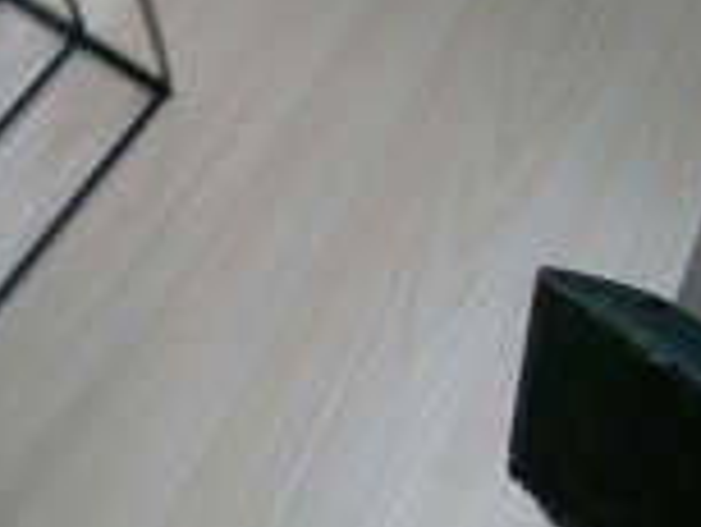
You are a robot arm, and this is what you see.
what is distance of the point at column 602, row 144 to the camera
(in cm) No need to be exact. approx. 37 cm
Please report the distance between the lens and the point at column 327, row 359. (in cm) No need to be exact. approx. 30 cm
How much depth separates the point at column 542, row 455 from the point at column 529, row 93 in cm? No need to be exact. approx. 27 cm
